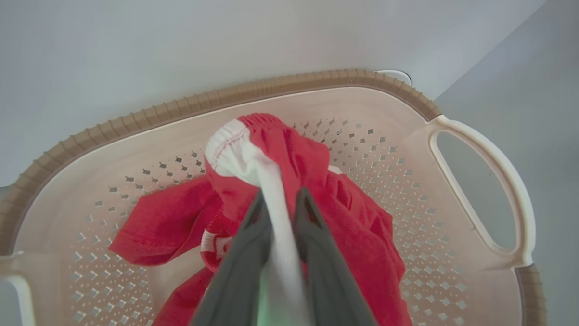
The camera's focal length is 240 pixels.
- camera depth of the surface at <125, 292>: 221 mm.
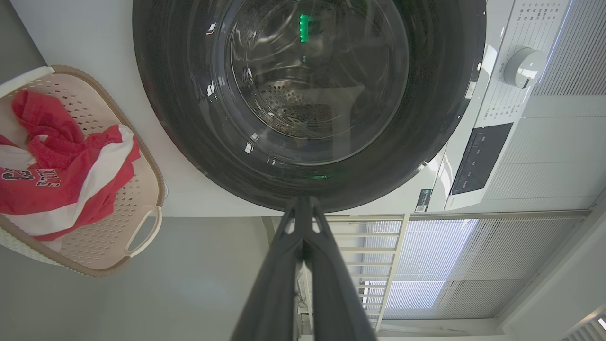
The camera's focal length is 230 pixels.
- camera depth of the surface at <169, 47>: 311 mm.
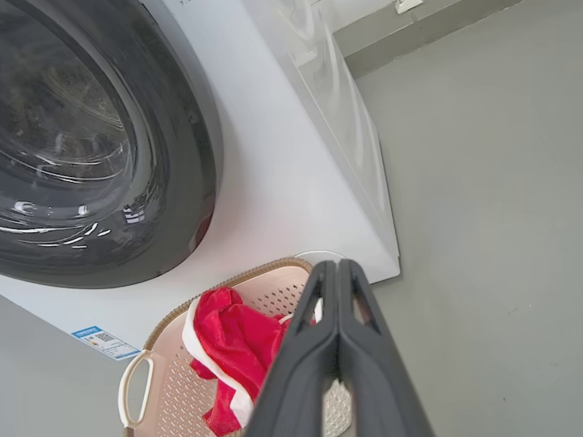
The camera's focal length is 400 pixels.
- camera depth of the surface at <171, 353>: 626 mm.
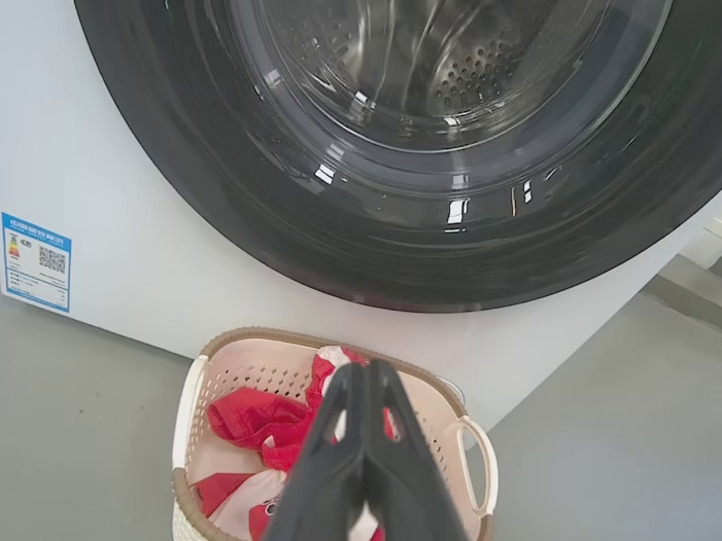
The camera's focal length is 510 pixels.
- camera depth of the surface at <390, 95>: 450 mm.
